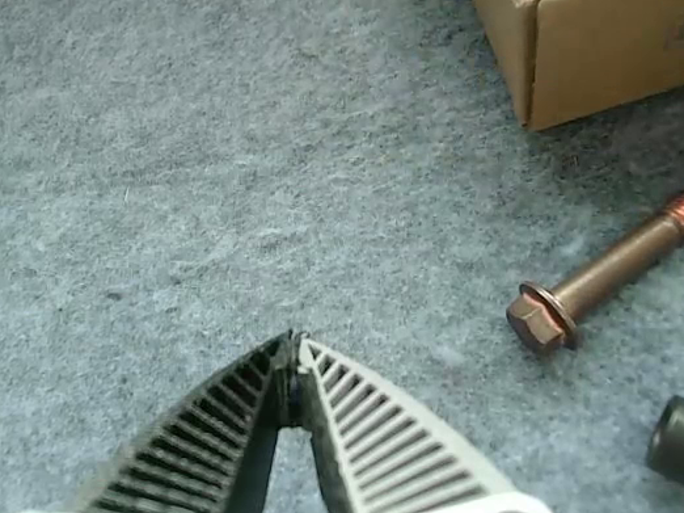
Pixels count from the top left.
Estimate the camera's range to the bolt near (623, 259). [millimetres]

~150 mm

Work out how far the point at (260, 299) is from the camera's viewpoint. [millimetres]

~186 mm

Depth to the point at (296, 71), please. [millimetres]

~218 mm

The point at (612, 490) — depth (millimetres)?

~141 mm

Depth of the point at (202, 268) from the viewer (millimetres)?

~197 mm

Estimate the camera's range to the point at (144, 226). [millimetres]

~212 mm

